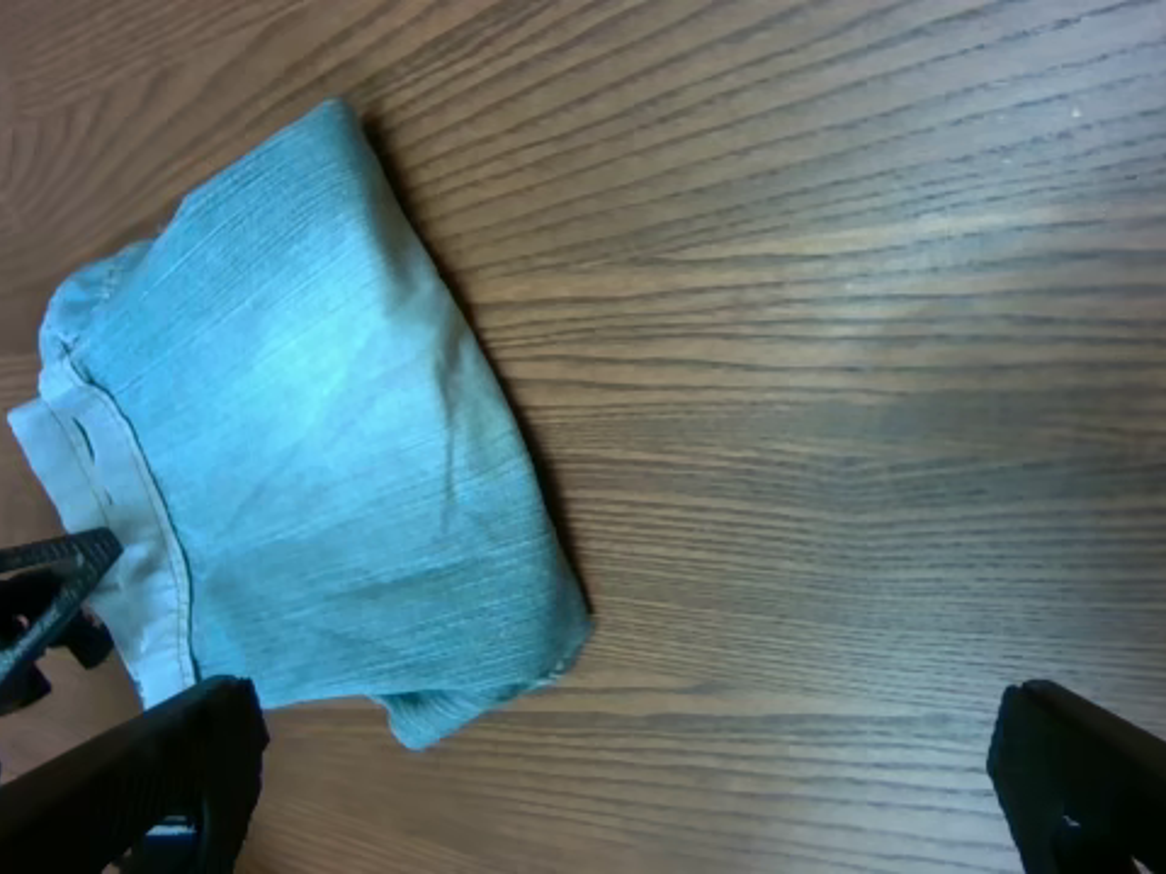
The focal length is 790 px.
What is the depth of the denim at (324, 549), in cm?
32.8
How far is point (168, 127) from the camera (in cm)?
37.7
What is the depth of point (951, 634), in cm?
25.8
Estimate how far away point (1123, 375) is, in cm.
21.7
